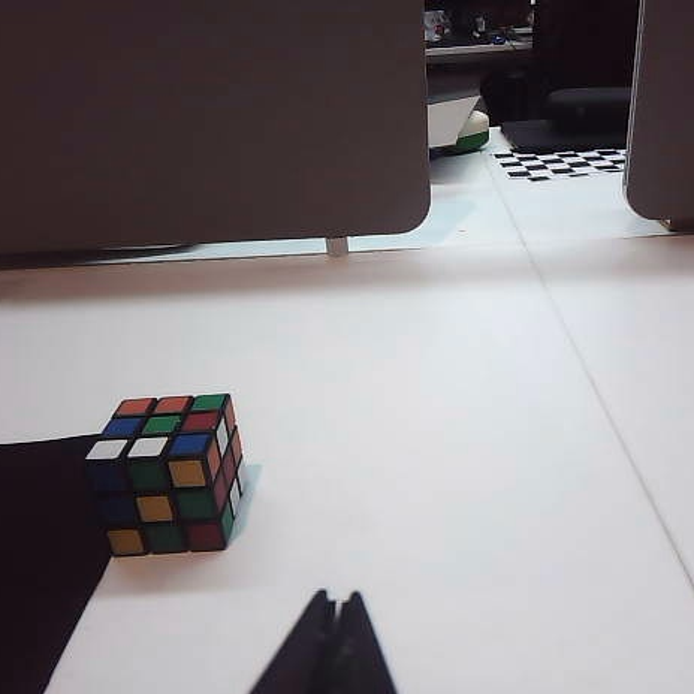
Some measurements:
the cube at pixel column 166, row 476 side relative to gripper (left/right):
Left.
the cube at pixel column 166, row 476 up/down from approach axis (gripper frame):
13 centimeters down.
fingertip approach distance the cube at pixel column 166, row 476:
18 centimeters.
